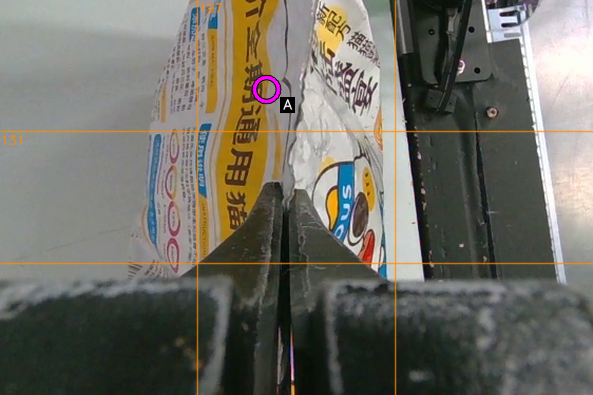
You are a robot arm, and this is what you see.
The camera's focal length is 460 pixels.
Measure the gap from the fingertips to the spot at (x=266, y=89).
1.6 inches
